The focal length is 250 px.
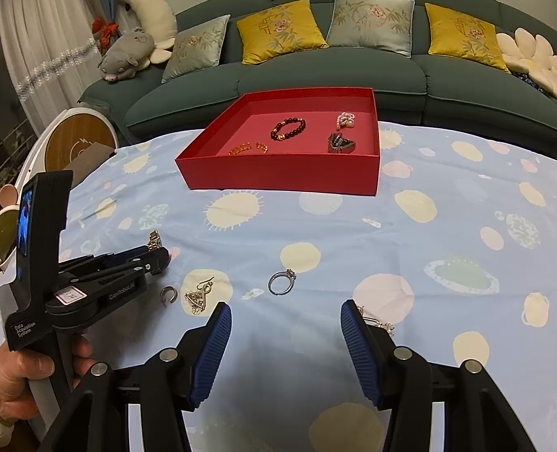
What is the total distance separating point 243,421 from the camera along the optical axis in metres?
0.129

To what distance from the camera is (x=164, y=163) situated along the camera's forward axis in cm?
41.1

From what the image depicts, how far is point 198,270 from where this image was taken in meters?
0.227

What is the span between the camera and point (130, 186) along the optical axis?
1.243 feet

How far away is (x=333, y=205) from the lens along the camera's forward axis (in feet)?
0.824

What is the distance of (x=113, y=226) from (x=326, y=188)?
301 mm

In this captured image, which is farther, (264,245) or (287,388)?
(264,245)

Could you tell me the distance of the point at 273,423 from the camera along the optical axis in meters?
0.126

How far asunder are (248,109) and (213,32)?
1103 millimetres

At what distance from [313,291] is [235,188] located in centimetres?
16.7

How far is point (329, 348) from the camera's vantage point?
156 millimetres

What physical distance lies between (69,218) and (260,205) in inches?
16.30

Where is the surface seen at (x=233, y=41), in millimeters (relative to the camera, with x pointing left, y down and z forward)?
(257, -1056, 1131)

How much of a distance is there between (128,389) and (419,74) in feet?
3.286

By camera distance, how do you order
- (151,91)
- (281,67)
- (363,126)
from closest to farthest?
(363,126) < (281,67) < (151,91)

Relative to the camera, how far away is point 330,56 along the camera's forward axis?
843 millimetres

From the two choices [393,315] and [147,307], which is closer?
[393,315]

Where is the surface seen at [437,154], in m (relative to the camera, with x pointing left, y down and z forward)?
(-0.213, -0.101, 0.282)

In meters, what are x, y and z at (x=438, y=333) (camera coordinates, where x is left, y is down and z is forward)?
(-0.115, 0.076, 0.142)

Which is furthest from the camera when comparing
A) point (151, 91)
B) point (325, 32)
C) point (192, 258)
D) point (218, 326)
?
point (151, 91)

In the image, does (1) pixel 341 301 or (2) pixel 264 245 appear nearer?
(1) pixel 341 301

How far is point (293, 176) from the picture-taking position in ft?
0.860

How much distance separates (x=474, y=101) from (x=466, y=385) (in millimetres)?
955
